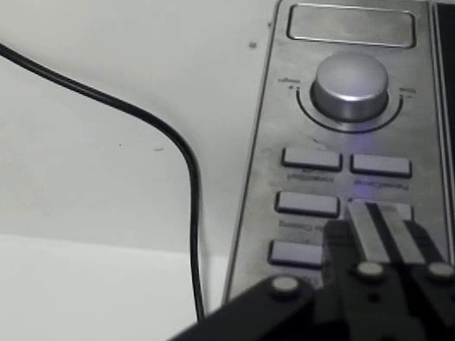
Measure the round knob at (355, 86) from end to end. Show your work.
Actual size ~ 3.1 cm
Endpoints: (311, 86), (386, 86)
Apparent size = 386 - 311 = 75 px
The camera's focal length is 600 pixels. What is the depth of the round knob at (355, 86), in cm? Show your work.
Depth = focal length * actual size / apparent size = 600 * 3.1 / 75 = 24.8 cm
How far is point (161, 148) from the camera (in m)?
0.44
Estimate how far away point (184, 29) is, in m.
0.35
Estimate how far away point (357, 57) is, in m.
0.25
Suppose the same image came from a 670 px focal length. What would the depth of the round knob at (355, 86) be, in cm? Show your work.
Depth = focal length * actual size / apparent size = 670 * 3.1 / 75 = 27.7 cm
